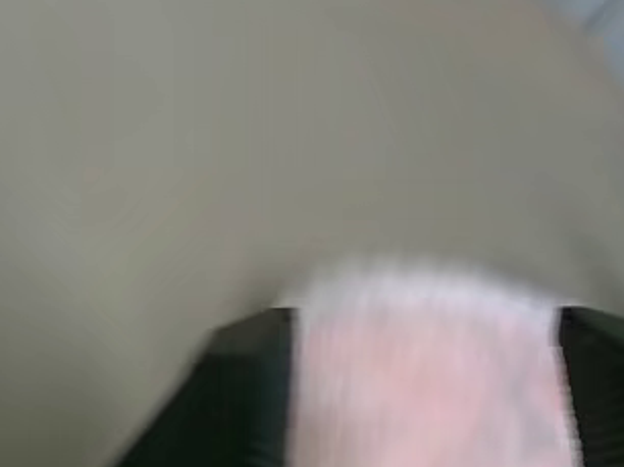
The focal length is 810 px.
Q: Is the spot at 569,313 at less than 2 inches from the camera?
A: Nope.
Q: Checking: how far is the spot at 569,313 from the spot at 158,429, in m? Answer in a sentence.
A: As the crow flies, the spot at 569,313 to the spot at 158,429 is 0.054 meters.
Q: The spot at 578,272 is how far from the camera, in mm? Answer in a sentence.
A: The range from the camera to the spot at 578,272 is 435 millimeters.
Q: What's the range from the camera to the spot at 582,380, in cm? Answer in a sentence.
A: The z-distance from the camera to the spot at 582,380 is 9.2 centimeters.
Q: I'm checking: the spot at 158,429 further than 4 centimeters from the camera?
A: Yep.
